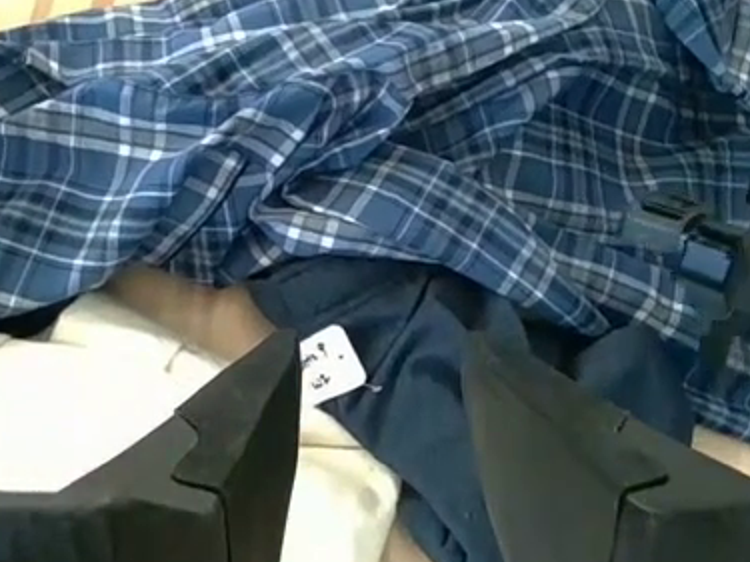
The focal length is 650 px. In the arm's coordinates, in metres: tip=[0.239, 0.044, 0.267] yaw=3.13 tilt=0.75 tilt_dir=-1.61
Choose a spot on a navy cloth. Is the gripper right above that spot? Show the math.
Navy cloth: at (409, 309)
Where the gripper would land: (339, 475)
Error right in the picture ~ 0.037 m
Error up in the picture ~ 0.085 m
Picture right, in the arm's axes = (cos(yaw), sin(yaw)) = (cos(3.13), sin(3.13)) = (-1.000, 0.012)
Picture up, in the arm's axes = (-sin(yaw), cos(yaw)) = (-0.012, -1.000)
Move = error right * picture right + error up * picture up = 0.037 * (-1.000, 0.012) + 0.085 * (-0.012, -1.000) = (-0.038, -0.085) m
New position = tip + move = (0.239, 0.044) + (-0.038, -0.085) = (0.201, -0.041) m
Distance to move = sqrt((-0.038)**2 + (-0.085)**2) = 0.093 m
Lined up (within 0.02 m)? 0.093 >= 0.02, so no
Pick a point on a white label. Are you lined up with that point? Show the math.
White label: at (329, 359)
Where the gripper would land: (339, 475)
Error right in the picture ~ -0.007 m
Error up in the picture ~ 0.060 m
Picture right, in the arm's axes = (cos(yaw), sin(yaw)) = (cos(3.13), sin(3.13)) = (-1.000, 0.012)
Picture up, in the arm's axes = (-sin(yaw), cos(yaw)) = (-0.012, -1.000)
Move = error right * picture right + error up * picture up = -0.007 * (-1.000, 0.012) + 0.060 * (-0.012, -1.000) = (0.006, -0.060) m
New position = tip + move = (0.239, 0.044) + (0.006, -0.060) = (0.245, -0.016) m
Distance to move = sqrt(0.006**2 + (-0.060)**2) = 0.060 m
Lined up (within 0.02 m)? 0.060 >= 0.02, so no
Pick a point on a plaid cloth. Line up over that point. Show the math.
Plaid cloth: at (467, 67)
Where the gripper would land: (339, 475)
Error right in the picture ~ 0.076 m
Error up in the picture ~ 0.234 m
Picture right, in the arm's axes = (cos(yaw), sin(yaw)) = (cos(3.13), sin(3.13)) = (-1.000, 0.012)
Picture up, in the arm's axes = (-sin(yaw), cos(yaw)) = (-0.012, -1.000)
Move = error right * picture right + error up * picture up = 0.076 * (-1.000, 0.012) + 0.234 * (-0.012, -1.000) = (-0.079, -0.233) m
New position = tip + move = (0.239, 0.044) + (-0.079, -0.233) = (0.160, -0.189) m
Distance to move = sqrt((-0.079)**2 + (-0.233)**2) = 0.246 m
Already lined up (within 0.02 m)? 0.246 >= 0.02, so no
